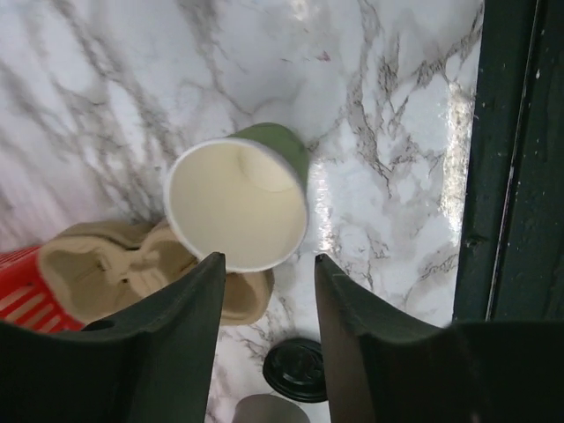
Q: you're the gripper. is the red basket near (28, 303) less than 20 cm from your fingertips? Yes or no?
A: no
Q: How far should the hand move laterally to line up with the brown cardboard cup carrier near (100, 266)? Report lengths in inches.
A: left: 7.3
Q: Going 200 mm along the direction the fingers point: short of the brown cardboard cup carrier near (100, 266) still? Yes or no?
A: no
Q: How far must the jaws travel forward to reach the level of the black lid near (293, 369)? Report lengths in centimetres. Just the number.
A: 4.1
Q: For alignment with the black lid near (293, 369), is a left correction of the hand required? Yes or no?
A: no
